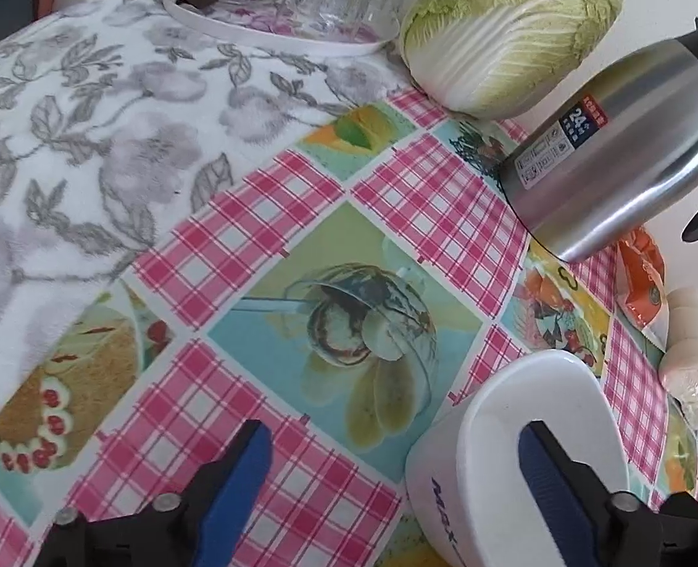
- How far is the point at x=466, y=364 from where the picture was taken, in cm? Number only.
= 20.7
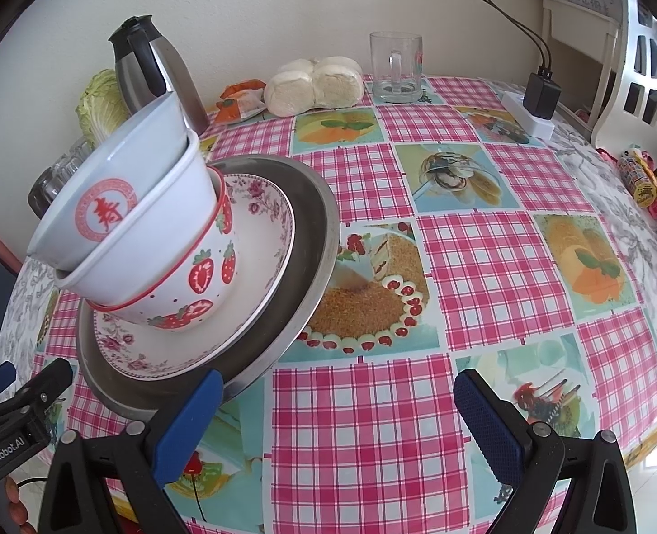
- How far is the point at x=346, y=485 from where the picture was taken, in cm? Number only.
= 12.9
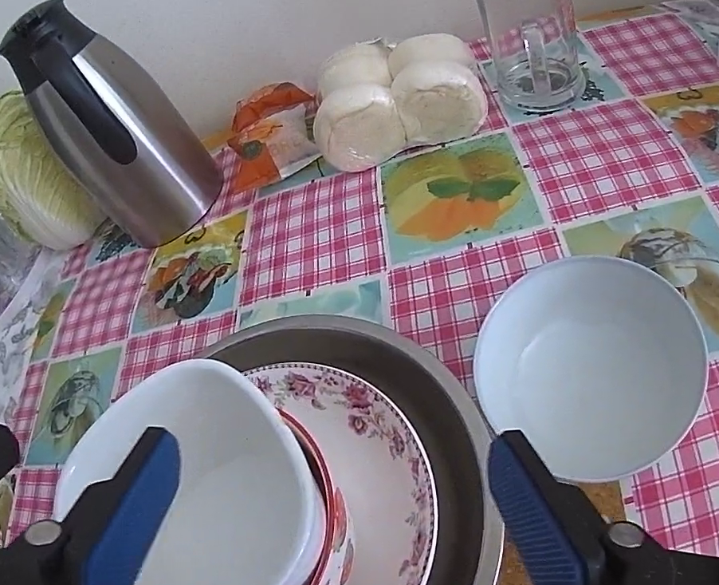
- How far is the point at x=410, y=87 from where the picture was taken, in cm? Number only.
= 36.5
